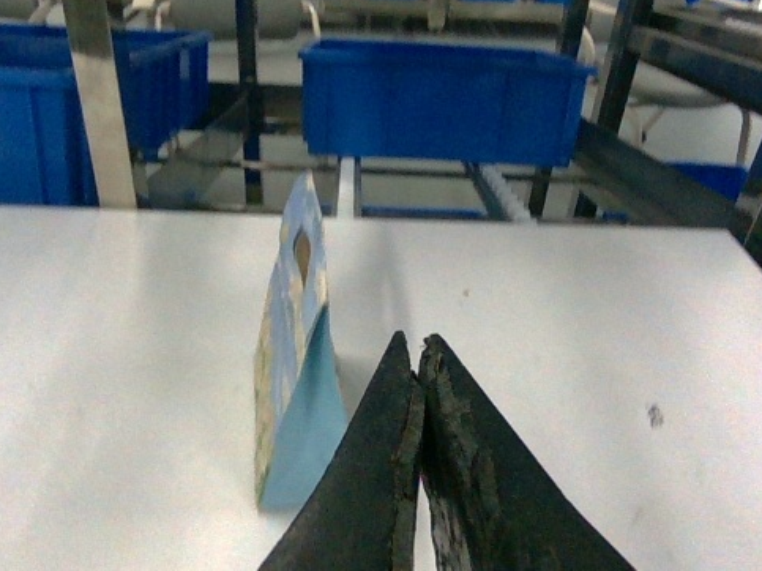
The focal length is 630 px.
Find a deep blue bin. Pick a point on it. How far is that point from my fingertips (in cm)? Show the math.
Where the fingertips would meet: at (413, 348), depth ≈ 10.1 cm
Deep blue bin: at (381, 98), depth ≈ 99.6 cm
Ahead = object depth - fingertip depth = 99.6 - 10.1 = 89.5 cm
Right of the fingertips ≈ 2.8 cm
Down from the fingertips ≈ -19.0 cm
Straight-line distance = √(ahead² + right² + down²) = √(89.5² + 2.8² + (-19.0)²) = 91.5 cm
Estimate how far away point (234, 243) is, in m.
0.59
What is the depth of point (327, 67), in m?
0.98
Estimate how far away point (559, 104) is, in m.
0.99
